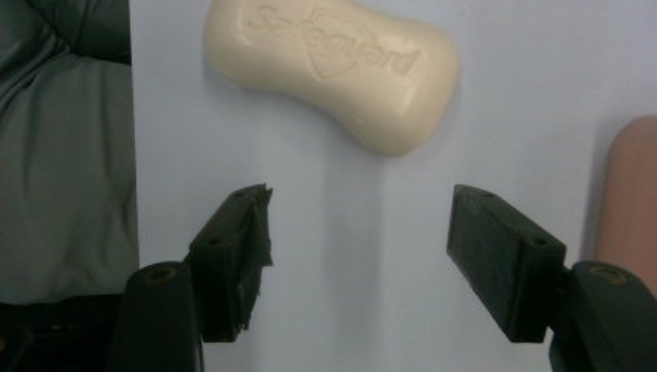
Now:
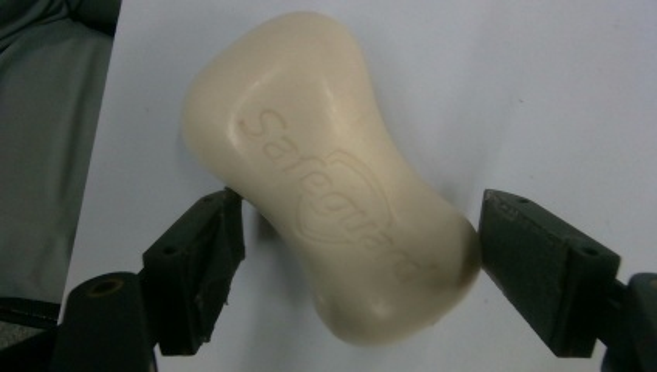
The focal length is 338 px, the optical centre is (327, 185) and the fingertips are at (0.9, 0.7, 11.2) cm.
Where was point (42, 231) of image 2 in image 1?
[98, 210]
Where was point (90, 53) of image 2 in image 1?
[99, 71]
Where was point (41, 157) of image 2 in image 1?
[83, 150]
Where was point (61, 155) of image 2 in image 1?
[98, 146]
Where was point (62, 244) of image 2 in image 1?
[118, 218]
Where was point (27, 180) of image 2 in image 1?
[77, 170]
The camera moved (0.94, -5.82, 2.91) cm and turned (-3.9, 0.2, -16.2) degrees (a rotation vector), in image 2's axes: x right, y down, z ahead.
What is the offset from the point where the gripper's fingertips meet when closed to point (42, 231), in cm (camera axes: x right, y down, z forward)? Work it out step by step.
Same point in image 1: (98, 210)
Lens distortion: small
Corrected for the turn = (98, 210) rotated by (3.9, -0.2, 16.2) degrees = (101, 122)
Disparity in y = 122 - 231 = -109 px
Pixels from centre = 122 - 185 = -63 px
Depth = (focal length * move down - pixels from centre * move ahead) / disparity = (338 * (-5.82) - (-63) * 2.91) / (-109) = (-1967.16 - (-183.33)) / (-109) = -1783.83 / (-109) = 16.4 cm
Right of the camera ~ -14.0 cm
Down from the camera ~ 2.3 cm
From the fingertips = (right, down, depth) - fingertips = (-14.0, 2.3, 16.4) - (0.9, 0.7, 11.2) = (-14.9, 1.6, 5.2) cm
Would closing now pinch that exact spot? no
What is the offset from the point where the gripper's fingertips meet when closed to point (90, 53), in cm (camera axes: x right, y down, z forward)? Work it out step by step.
Same point in image 1: (99, 71)
Lens distortion: small
Corrected for the turn = (99, 71) rotated by (3.9, -0.2, 16.2) degrees = (135, -17)
Disparity in y = -17 - 53 = -70 px
Pixels from centre = -17 - 185 = -202 px
Depth = (focal length * move down - pixels from centre * move ahead) / disparity = (338 * (-5.82) - (-202) * 2.91) / (-70) = (-1967.16 - (-587.82)) / (-70) = -1379.34 / (-70) = 19.7 cm
Right of the camera ~ -14.0 cm
Down from the camera ~ -7.8 cm
From the fingertips = (right, down, depth) - fingertips = (-14.0, -7.8, 19.7) - (0.9, 0.7, 11.2) = (-14.9, -8.5, 8.5) cm
Would closing now pinch that exact spot? no
